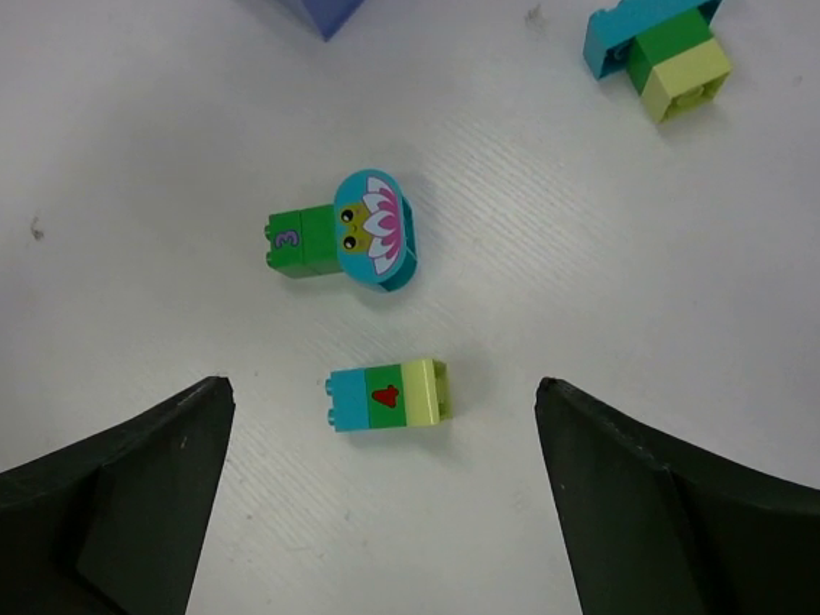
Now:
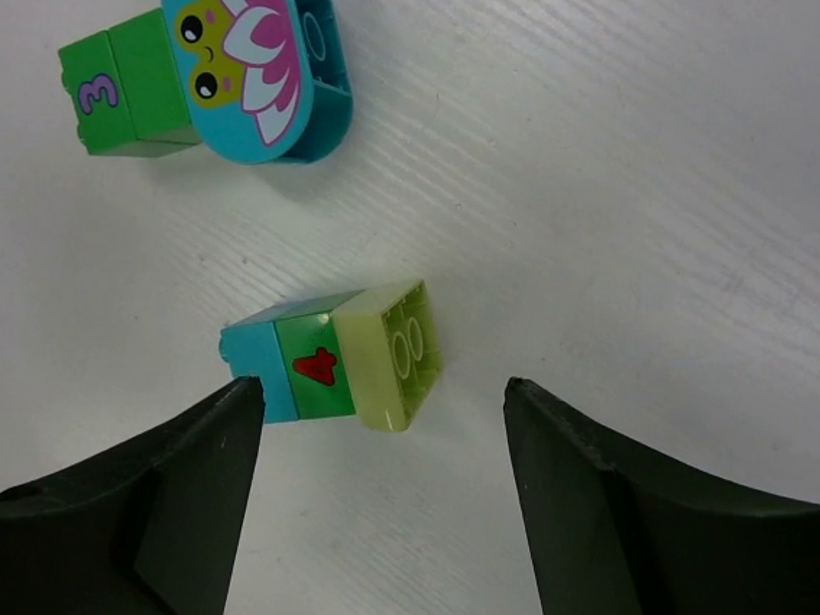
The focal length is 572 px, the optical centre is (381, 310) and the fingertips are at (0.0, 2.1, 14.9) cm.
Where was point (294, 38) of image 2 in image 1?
[400, 226]
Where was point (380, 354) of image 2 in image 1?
[428, 386]
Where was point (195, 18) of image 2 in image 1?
[350, 211]
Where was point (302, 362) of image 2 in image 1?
[378, 393]
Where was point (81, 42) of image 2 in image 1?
[284, 213]
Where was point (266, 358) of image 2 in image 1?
[356, 390]
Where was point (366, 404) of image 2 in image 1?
[414, 419]
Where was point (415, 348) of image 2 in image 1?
[441, 395]
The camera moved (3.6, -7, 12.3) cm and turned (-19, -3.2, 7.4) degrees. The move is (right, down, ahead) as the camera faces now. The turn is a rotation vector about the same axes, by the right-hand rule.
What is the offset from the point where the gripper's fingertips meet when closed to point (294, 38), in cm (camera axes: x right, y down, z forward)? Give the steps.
In image 1: (400, 226)
Lens distortion: small
Without the rotation = (400, 226) rotated by (19, 3.2, -7.4) degrees = (411, 10)
Parallax in x = 411 - 294 = 117 px
Pixels from centre = 411 - 381 = 30 px
Depth = (focal length * move right - pixels from centre * move ahead) / parallax = (572 * 3.6 - 30 * 12.3) / 117 = (2059.2 - 369) / 117 = 1690.2 / 117 = 14.4 cm
Right of the camera = (x - centre x) * depth / focal length = (294 - 381) * 14.4 / 572 = -2.2 cm
Down from the camera = (y - centre y) * depth / focal length = (38 - 310) * 14.4 / 572 = -6.8 cm
From the fingertips = (right, down, depth) - fingertips = (-2.2, -6.8, 14.4) - (0.0, 2.1, 14.9) = (-2.2, -8.9, -0.5) cm
If I closed now, would that point be between the fingertips? no
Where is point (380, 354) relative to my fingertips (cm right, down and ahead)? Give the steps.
In image 1: (428, 386)
Lens distortion: small
Without the rotation = (428, 386) rotated by (19, 3.2, -7.4) degrees = (458, 186)
Parallax in y = 186 - 354 = -168 px
Pixels from centre = 186 - 310 = -124 px
Depth = (focal length * move down - pixels from centre * move ahead) / parallax = (572 * (-7) - (-124) * 12.3) / (-168) = (-4004 - (-1525.2)) / (-168) = -2478.8 / (-168) = 14.8 cm
Right of the camera = (x - centre x) * depth / focal length = (380 - 381) * 14.8 / 572 = 0.0 cm
Down from the camera = (y - centre y) * depth / focal length = (354 - 310) * 14.8 / 572 = 1.1 cm
From the fingertips = (right, down, depth) - fingertips = (0.0, 1.1, 14.8) - (0.0, 2.1, 14.9) = (0.0, -1.0, -0.1) cm
If I closed now, would that point be between the fingertips? maybe
